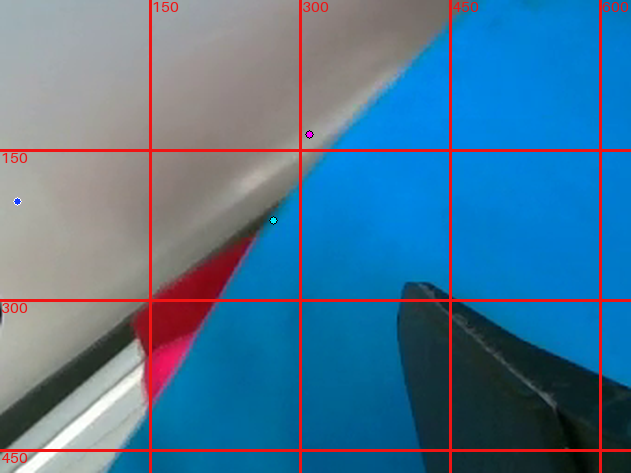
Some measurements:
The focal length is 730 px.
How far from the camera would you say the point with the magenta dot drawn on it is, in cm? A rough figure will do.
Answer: 30
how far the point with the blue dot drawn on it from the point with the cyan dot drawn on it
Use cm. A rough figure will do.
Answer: 8
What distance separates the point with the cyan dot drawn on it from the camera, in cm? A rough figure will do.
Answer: 23
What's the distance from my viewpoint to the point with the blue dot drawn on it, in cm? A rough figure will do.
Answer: 22
